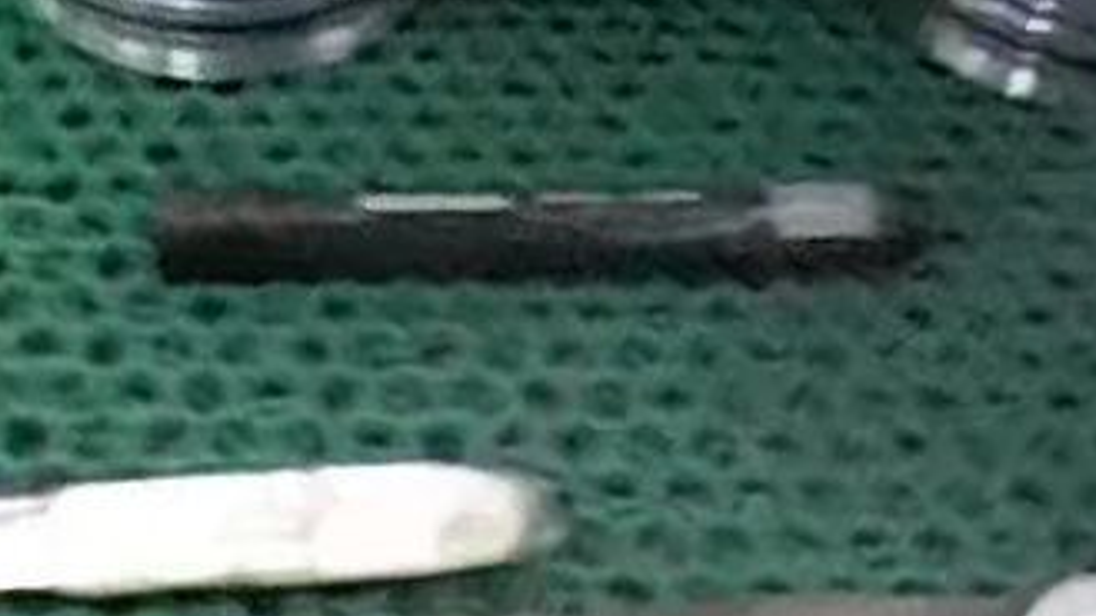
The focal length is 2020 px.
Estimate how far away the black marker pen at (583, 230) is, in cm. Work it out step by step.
Opposite edges: (149, 244), (927, 230)
Real span parallel to the image plane ≈ 14.8 cm
Span in the image = √((927 - 149)² + (244 - 230)²) = 778 px
Distance from the camera = focal length × real span / span in the image = 2020 × 14.8 / 778 = 38.4 cm
